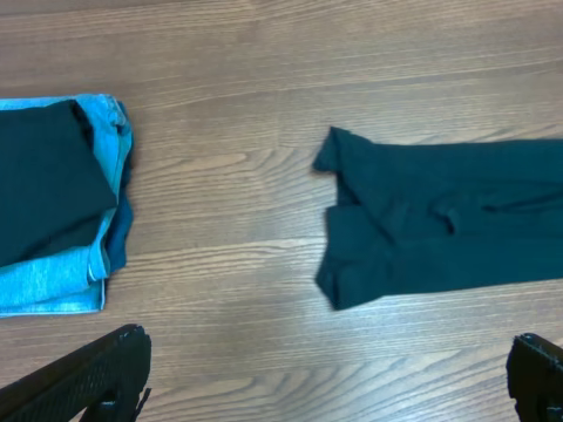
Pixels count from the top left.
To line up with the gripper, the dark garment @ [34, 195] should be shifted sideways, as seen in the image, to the right.
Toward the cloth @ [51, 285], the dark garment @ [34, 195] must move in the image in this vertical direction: down.
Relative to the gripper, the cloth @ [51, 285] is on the left.
